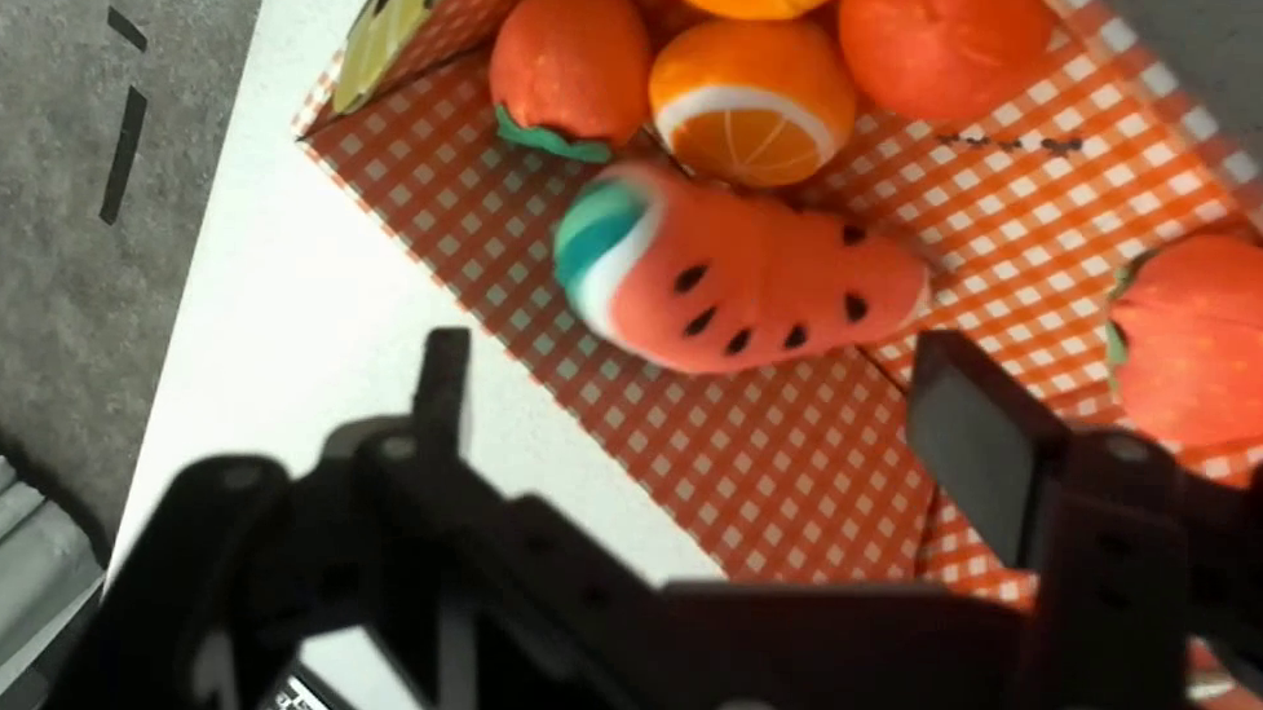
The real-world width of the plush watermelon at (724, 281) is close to 5cm.
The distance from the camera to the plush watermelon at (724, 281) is 27cm.
